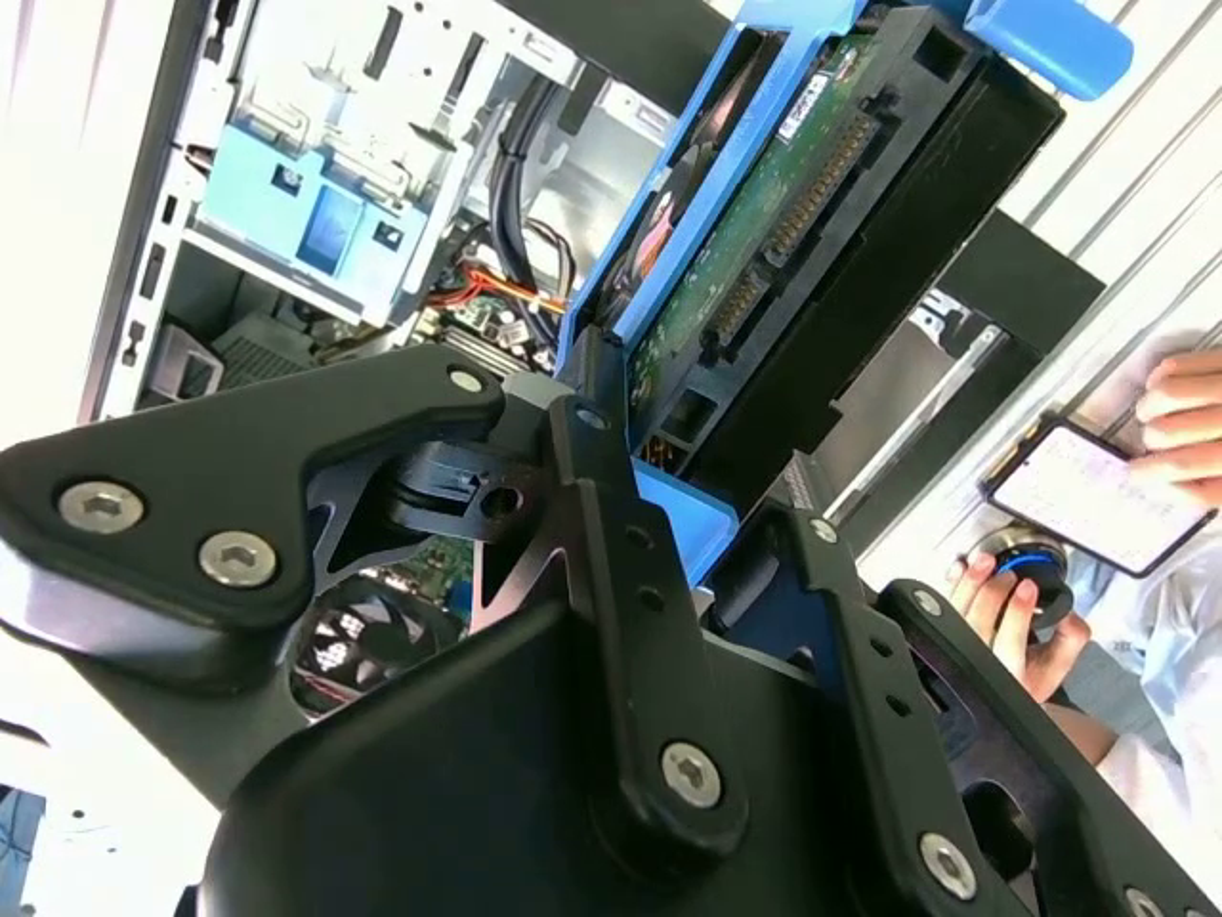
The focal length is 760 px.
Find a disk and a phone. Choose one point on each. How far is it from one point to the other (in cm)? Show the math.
Disk: at (802, 230), depth ≈ 12.6 cm
Phone: at (1098, 497), depth ≈ 55.6 cm
Offset in the image plane ≈ 33.8 cm
Depth offset = 55.6 − 12.6 = 43.0 cm
Total distance = √(offset in the image plane² + depth offset²) = √(33.8² + 43.0²) = 54.7 cm
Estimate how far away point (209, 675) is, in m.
0.066
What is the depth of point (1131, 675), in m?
0.888
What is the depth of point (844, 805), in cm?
7.6
